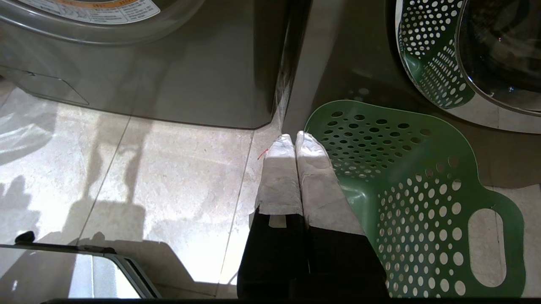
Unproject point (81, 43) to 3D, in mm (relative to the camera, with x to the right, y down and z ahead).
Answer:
(-328, -193, 469)

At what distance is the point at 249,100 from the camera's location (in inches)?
23.92

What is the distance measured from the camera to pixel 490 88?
0.372m

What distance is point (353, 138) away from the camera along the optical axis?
51.5cm

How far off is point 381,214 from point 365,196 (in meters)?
0.061

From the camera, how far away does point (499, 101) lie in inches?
14.63

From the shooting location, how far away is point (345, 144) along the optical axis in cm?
53.8

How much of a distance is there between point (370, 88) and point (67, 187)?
733 mm

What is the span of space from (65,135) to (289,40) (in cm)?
64.9

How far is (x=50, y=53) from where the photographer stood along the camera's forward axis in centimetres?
52.2

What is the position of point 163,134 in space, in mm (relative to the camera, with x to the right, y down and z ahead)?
(-292, -54, 744)

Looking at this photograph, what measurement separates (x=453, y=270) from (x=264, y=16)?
470 mm

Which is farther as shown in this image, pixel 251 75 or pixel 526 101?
pixel 251 75

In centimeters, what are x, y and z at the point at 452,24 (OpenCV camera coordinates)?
(22.3, -15.7, 32.6)

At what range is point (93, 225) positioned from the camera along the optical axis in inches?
25.38

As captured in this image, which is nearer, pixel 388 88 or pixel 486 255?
pixel 388 88

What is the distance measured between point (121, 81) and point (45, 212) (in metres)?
0.373

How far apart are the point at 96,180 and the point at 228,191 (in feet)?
1.096

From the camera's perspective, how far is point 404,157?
21.26 inches

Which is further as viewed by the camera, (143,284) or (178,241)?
(178,241)

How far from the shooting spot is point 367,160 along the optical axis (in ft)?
1.932
